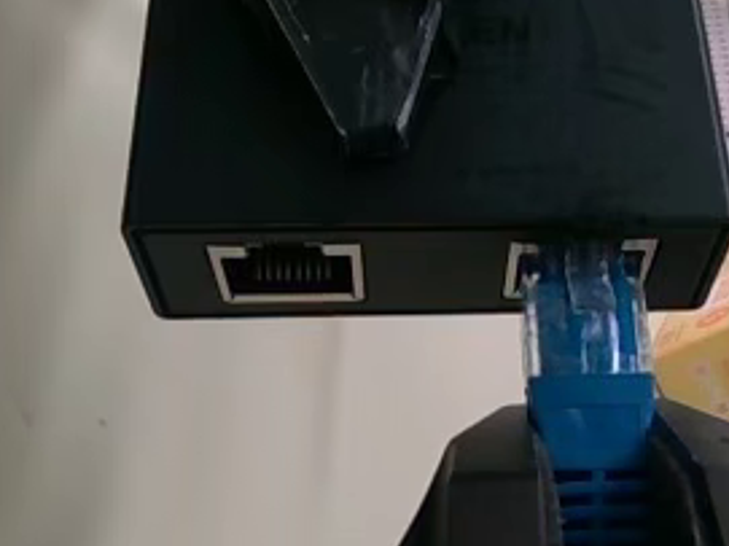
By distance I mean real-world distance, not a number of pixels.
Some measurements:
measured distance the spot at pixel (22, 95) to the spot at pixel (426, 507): 18 centimeters.
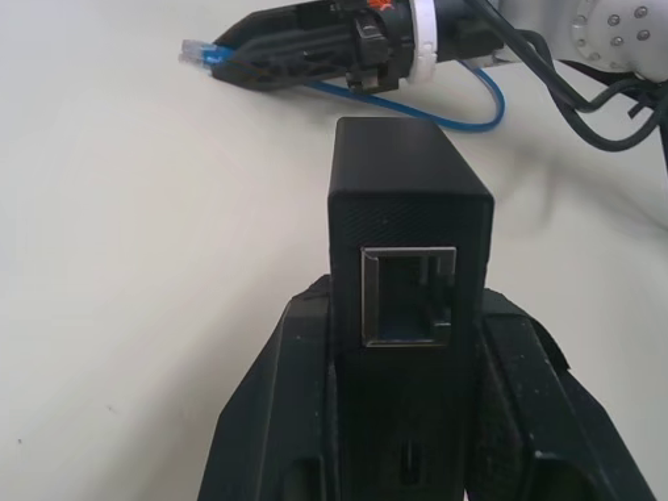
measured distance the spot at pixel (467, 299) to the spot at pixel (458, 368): 1 centimeter.
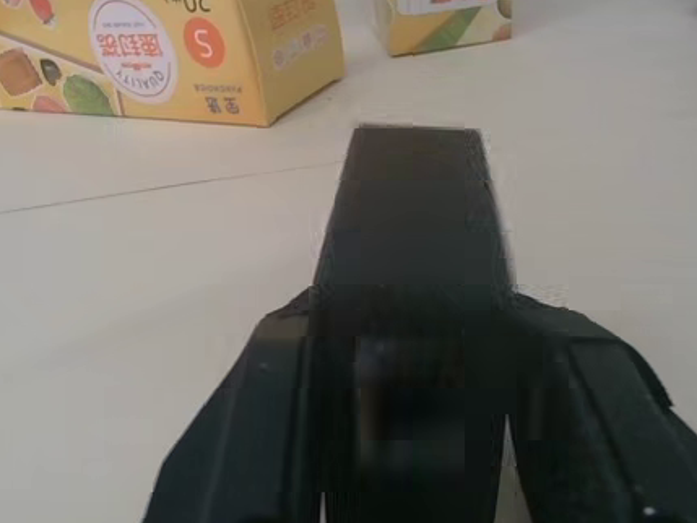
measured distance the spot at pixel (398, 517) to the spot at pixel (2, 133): 30 centimeters.
